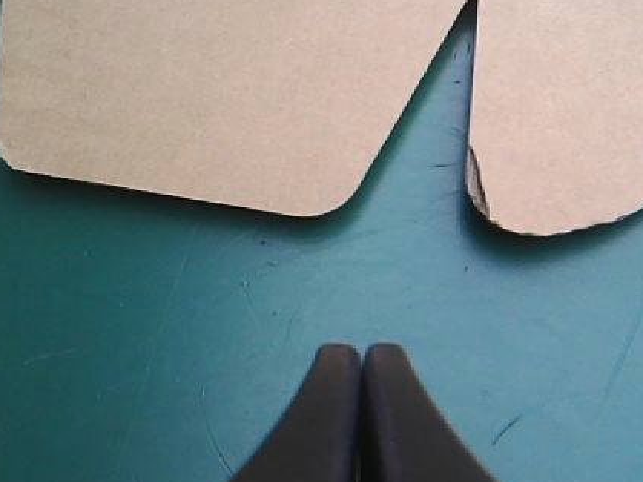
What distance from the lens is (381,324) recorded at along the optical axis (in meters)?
0.23

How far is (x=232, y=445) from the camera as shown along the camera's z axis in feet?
0.74

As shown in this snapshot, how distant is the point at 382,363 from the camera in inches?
4.34

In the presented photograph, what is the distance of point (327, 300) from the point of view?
23.7cm

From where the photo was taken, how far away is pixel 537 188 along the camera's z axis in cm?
24.0

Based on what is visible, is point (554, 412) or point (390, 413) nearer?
point (390, 413)

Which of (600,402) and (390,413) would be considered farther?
(600,402)

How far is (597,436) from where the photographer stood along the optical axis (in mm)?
217

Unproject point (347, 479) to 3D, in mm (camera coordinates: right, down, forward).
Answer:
(3, 26, 85)

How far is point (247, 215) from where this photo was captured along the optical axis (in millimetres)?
249

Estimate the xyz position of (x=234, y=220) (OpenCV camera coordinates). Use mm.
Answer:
(-29, -7, 249)

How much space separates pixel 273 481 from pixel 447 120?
192 millimetres

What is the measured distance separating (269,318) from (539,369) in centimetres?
8.3

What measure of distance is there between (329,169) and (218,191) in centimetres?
3.7

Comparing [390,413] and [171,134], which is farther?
[171,134]

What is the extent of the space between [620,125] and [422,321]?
9.3 cm

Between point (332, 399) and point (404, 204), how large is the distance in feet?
0.50

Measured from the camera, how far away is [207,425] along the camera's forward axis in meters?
0.23

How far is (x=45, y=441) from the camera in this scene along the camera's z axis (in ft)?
0.75

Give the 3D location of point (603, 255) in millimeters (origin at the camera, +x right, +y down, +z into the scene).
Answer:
(88, 5, 234)

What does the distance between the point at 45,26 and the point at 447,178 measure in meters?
0.16
